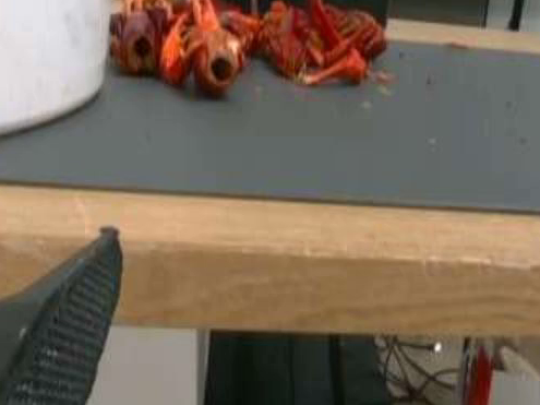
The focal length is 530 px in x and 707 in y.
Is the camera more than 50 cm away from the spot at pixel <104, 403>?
yep
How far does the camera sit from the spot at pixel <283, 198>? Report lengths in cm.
The camera is 18.3 cm from the spot at pixel <283, 198>.
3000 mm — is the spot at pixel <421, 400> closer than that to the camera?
yep
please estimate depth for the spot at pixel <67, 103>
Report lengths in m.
0.232 m, roughly.
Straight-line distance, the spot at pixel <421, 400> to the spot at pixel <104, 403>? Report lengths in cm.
~80.0 cm
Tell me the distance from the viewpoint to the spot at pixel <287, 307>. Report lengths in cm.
Roughly 15.7 cm from the viewpoint.
